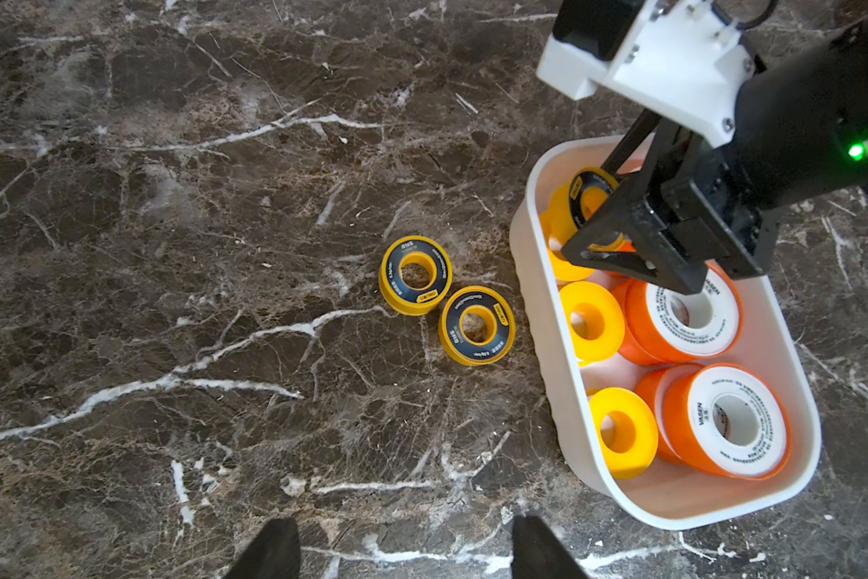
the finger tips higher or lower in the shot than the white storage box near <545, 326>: Lower.
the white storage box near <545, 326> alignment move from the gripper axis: 10 cm to the right; 4 cm down.
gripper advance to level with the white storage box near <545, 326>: 18 cm.
